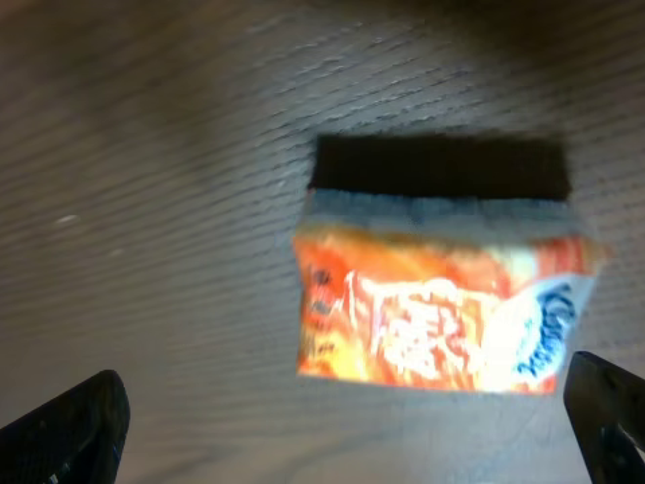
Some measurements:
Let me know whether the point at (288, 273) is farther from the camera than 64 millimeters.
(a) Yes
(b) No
(a)
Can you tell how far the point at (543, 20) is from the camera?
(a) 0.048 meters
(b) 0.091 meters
(b)
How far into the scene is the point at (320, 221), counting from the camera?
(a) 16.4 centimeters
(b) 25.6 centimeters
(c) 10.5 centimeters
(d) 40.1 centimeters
(c)
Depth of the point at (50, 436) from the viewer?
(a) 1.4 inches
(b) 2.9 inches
(b)
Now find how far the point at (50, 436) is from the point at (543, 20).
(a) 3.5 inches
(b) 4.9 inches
(b)
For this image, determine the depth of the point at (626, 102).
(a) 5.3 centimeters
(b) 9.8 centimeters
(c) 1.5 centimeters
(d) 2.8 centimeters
(b)
